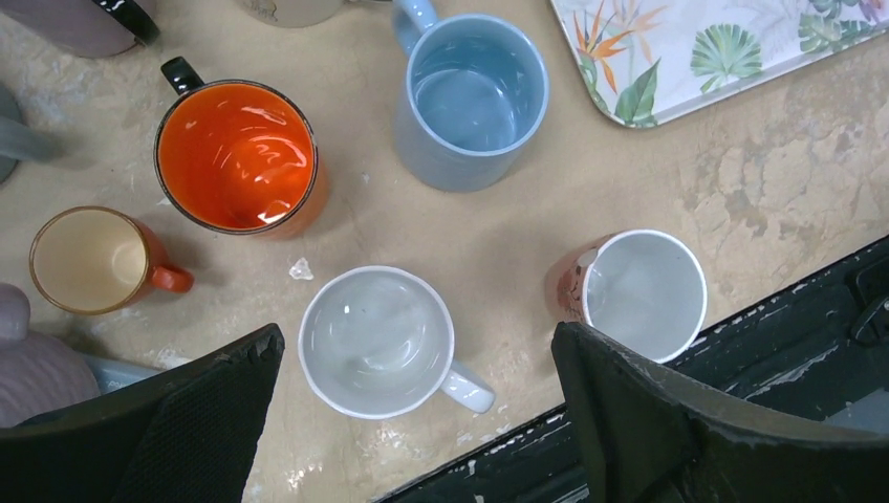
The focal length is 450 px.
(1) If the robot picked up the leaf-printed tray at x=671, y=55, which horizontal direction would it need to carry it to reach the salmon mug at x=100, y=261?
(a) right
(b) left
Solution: b
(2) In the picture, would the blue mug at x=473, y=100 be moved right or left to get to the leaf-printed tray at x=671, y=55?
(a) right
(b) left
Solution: a
